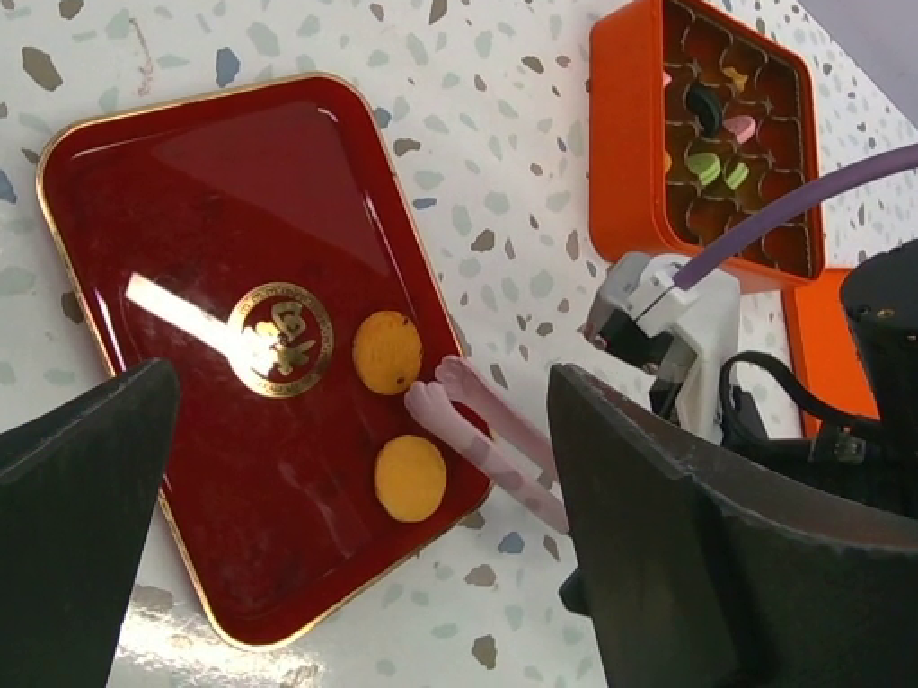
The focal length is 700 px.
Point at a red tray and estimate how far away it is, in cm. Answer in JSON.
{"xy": [171, 220], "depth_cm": 32.4}
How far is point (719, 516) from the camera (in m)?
0.072
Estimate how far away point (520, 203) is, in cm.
43.9
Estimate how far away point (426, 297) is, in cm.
37.5
